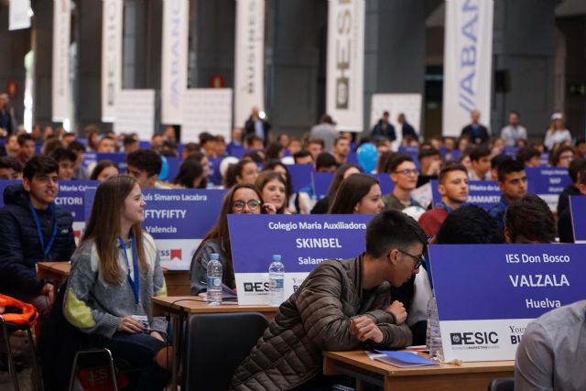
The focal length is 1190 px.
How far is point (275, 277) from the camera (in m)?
6.695
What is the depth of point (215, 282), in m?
6.742
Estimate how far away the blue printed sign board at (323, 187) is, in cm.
1338.3
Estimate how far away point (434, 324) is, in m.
5.223
